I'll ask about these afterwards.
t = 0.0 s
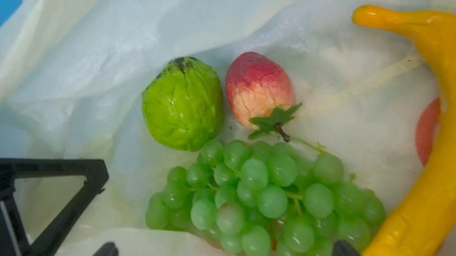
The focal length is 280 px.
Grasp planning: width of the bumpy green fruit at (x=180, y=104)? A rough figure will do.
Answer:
approx. 0.06 m
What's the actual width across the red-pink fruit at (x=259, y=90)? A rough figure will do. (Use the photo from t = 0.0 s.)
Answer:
approx. 0.05 m
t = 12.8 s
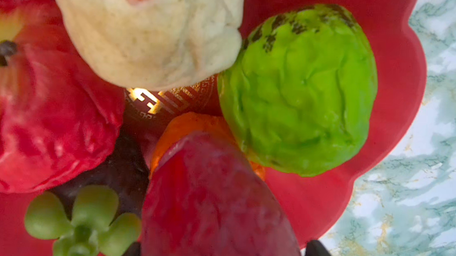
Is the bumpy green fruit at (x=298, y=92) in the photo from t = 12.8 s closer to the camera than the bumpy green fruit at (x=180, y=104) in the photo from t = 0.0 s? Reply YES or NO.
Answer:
YES
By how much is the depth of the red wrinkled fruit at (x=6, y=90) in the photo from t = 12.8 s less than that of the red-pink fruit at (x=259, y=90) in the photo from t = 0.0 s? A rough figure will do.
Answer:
0.11 m
